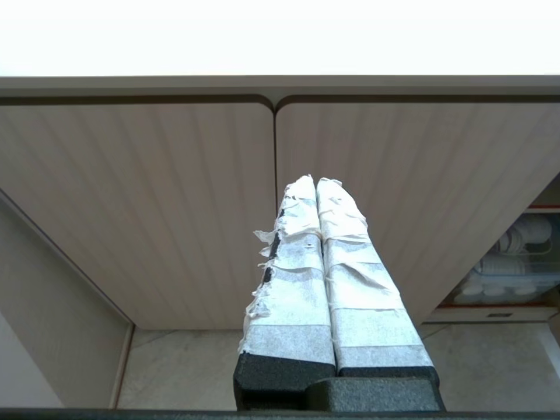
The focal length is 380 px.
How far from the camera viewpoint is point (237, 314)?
1.007 m

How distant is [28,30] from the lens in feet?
1.497

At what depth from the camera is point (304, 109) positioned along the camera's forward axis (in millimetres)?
437

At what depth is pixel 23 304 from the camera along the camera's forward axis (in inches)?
26.89

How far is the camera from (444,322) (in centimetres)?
115.5

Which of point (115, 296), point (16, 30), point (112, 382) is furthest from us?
point (112, 382)

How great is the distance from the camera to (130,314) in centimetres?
100.5

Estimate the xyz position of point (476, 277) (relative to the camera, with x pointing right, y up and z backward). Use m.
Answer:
(0.503, -0.174, -0.959)

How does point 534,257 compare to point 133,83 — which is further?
point 534,257

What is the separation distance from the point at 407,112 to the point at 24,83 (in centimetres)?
42.6

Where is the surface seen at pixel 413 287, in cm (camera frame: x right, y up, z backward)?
(30.7, -17.9, -86.7)

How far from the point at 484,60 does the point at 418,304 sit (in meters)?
0.681

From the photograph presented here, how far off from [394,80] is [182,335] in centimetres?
101.1

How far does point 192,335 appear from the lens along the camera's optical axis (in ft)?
3.807

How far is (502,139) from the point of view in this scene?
475 mm

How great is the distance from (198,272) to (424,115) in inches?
21.21

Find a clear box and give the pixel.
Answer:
(522,263)

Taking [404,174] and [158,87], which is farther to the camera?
[404,174]
